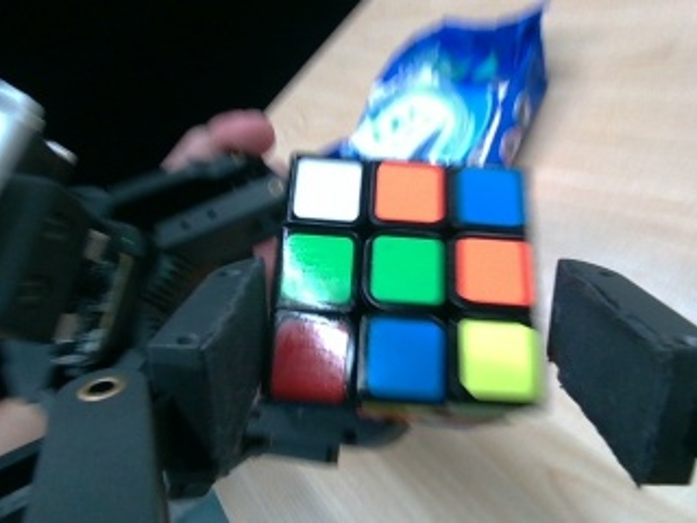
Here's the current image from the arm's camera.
The estimated depth of the point at (650, 151) from the camera is 9 inches.
The nearer to the camera, of the point at (508, 406) and the point at (491, 151), is the point at (508, 406).
The point at (251, 147) is at a depth of 6 inches.
The point at (251, 147) and the point at (491, 151) sit about 6 inches from each other.
